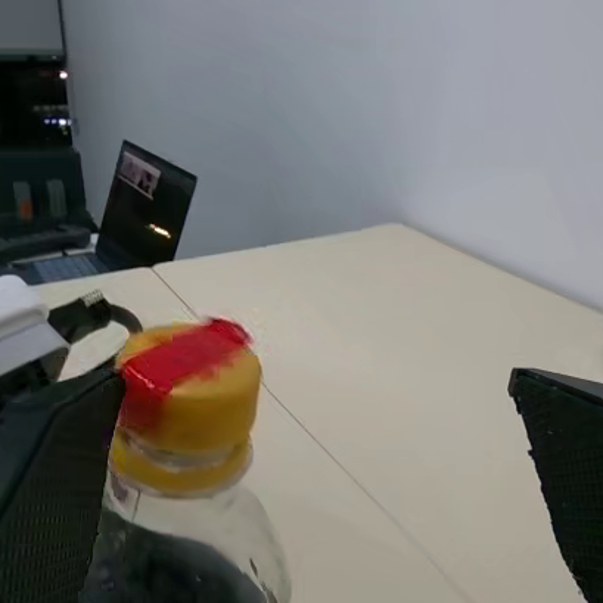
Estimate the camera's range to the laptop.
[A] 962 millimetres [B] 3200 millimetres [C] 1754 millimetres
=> A
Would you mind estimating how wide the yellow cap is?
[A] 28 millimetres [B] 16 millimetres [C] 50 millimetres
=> A
